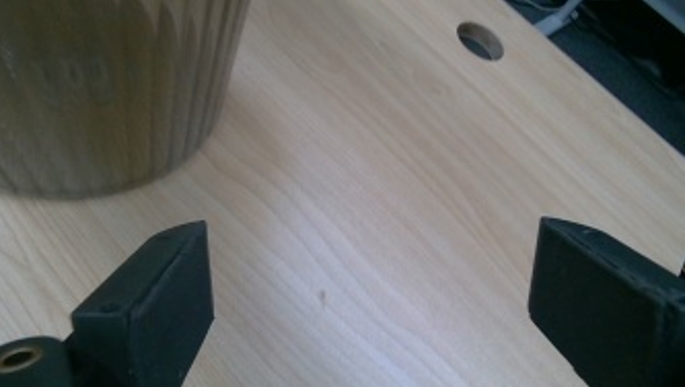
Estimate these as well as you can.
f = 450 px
Prompt: Camera-to-point at (284, 178) range?
Response: Roughly 27.6 cm from the viewpoint.

Prompt: What's the distance from my viewpoint to the point at (525, 208)?
Response: 33.5 cm, roughly.

Prompt: Depth check: which is nearer the camera, the point at (414, 143) or the point at (653, 167)?
Response: Looks like the point at (414, 143).

Prompt: How much distance lies between the point at (653, 167) and the point at (414, 143), point to point?
Response: Around 24.8 cm.

Prompt: Tell me the distance from the viewpoint to the point at (7, 239).
Response: Looks like 20.5 cm.

Prompt: For this image, determine the depth of the point at (367, 245).
Response: Approximately 27.1 cm.

Prompt: distance camera the point at (515, 1)
Response: 185.1 cm, roughly.

